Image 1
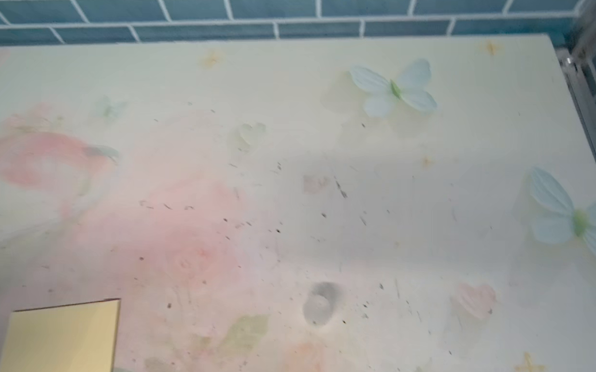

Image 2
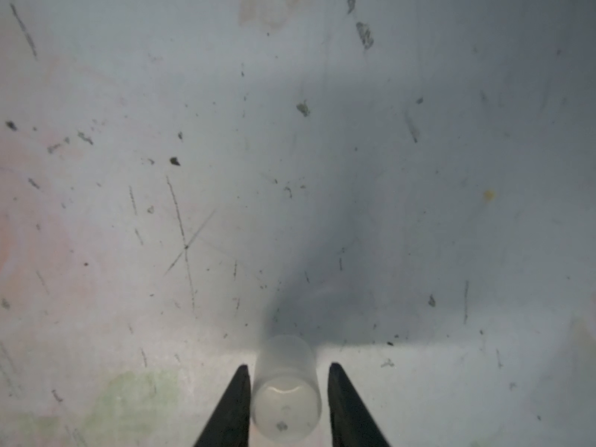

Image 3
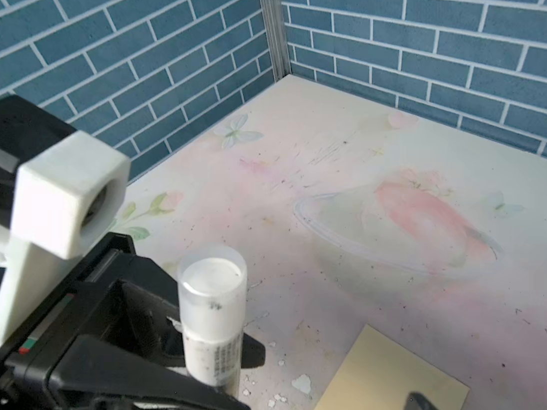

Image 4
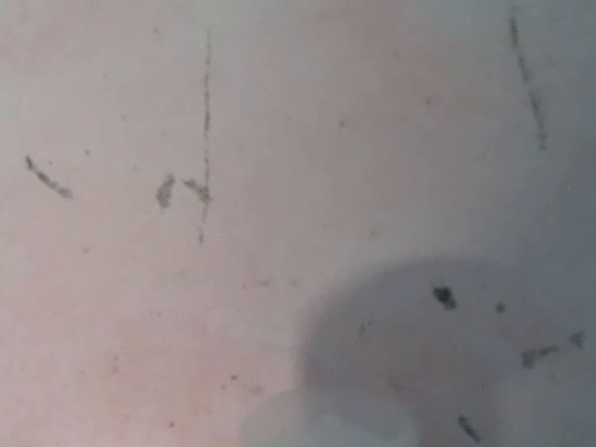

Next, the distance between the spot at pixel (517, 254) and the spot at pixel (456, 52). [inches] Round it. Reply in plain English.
Going straight from the spot at pixel (517, 254) to the spot at pixel (456, 52) covers 1 inch.
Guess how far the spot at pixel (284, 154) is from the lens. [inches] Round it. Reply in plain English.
The spot at pixel (284, 154) is at a depth of 4 inches.
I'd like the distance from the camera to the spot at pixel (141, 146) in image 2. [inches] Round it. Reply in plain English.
From where the picture was taken, the spot at pixel (141, 146) in image 2 is about 4 inches away.
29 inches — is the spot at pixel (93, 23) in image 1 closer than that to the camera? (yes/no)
yes
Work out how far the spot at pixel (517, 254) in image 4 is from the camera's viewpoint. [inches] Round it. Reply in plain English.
Measured from the camera, the spot at pixel (517, 254) in image 4 is 3 inches away.
